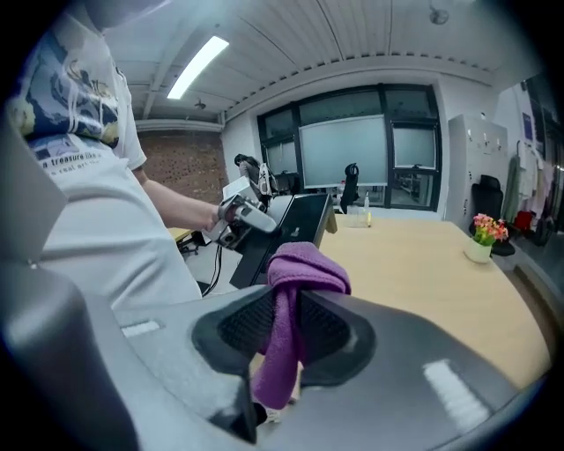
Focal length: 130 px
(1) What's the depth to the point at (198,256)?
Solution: 1.97 m
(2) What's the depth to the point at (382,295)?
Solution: 0.30 m
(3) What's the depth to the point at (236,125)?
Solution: 2.56 m
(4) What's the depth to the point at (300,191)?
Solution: 2.74 m
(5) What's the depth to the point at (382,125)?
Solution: 1.60 m
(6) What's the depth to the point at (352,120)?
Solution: 1.79 m
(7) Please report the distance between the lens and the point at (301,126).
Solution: 2.25 m
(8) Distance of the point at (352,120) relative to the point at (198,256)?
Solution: 3.46 m
